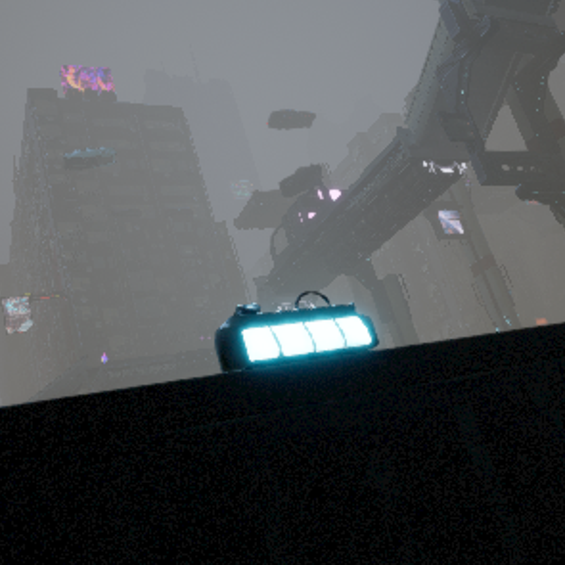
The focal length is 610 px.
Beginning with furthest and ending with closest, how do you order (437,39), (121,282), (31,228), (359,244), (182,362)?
(31,228) → (121,282) → (182,362) → (359,244) → (437,39)

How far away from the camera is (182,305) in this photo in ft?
211

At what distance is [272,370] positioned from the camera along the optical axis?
173 inches

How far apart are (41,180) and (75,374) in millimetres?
27207

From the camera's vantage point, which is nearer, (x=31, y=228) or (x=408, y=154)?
(x=408, y=154)

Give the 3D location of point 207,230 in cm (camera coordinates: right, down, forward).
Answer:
(-868, -566, 7024)

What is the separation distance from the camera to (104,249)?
63.3 metres

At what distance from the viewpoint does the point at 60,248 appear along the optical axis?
5964cm

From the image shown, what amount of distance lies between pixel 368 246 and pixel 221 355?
1471 inches

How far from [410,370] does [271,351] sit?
1266 millimetres

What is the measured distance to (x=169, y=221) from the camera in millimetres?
66589

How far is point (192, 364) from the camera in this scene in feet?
166

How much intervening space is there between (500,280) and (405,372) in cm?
4803

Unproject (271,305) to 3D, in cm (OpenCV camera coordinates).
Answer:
(-105, 201, 4980)

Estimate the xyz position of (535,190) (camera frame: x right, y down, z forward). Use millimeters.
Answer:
(12046, -4273, 30689)

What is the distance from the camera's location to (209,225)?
7056cm

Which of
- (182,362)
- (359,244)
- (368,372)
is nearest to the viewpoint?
(368,372)

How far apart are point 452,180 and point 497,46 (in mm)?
7183

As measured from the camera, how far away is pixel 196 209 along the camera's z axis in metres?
70.8

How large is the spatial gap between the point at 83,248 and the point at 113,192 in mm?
8976

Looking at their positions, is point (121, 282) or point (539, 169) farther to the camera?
point (121, 282)

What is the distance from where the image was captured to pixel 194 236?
6708cm
